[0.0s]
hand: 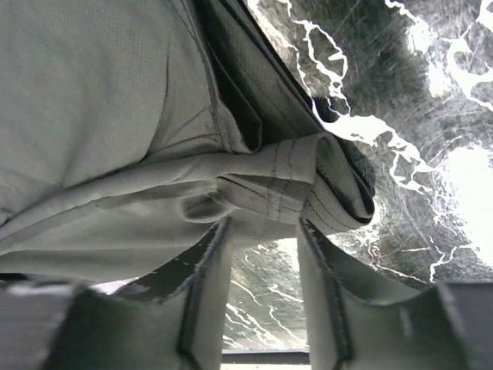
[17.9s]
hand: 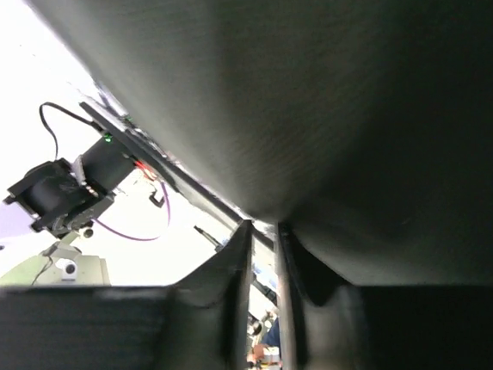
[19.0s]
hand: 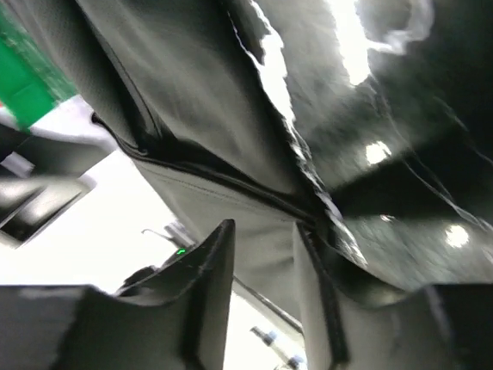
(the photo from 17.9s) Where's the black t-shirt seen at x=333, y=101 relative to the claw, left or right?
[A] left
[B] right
[B]
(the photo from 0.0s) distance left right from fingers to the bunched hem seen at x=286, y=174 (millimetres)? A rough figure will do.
Right by 10 millimeters.
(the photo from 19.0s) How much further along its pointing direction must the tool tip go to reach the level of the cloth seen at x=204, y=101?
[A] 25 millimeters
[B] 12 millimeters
[A]
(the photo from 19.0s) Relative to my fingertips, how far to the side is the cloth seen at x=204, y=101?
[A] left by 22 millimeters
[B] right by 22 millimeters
[A]
